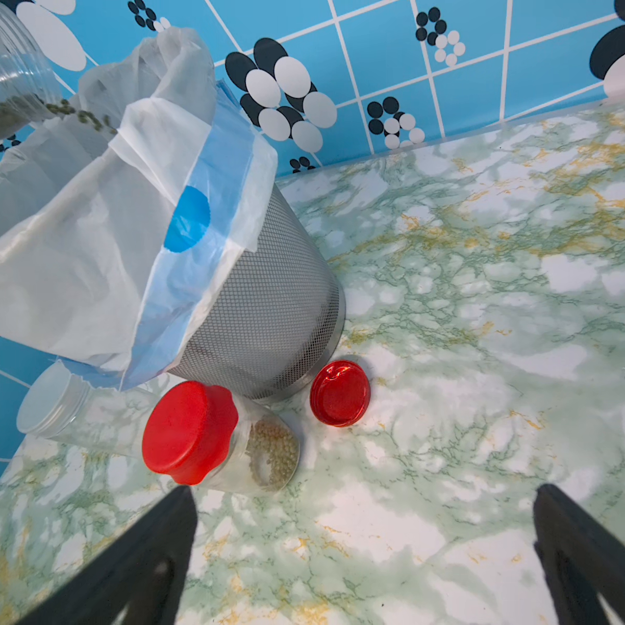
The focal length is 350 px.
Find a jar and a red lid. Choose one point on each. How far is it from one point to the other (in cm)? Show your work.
Jar: pixel (216, 441), depth ~ 26.3 cm
Red lid: pixel (195, 415), depth ~ 26.2 cm
Difference across the image ~ 2.4 cm
Depth difference = 26.3 - 26.2 = 0.1 cm
Distance = sqrt(difference across the image**2 + depth difference**2) = sqrt(2.4**2 + 0.1**2) = 2.4 cm
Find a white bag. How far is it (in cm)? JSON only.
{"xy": [80, 259], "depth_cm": 19.1}
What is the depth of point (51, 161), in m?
0.317
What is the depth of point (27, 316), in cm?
19.9
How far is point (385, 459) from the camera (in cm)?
31.7
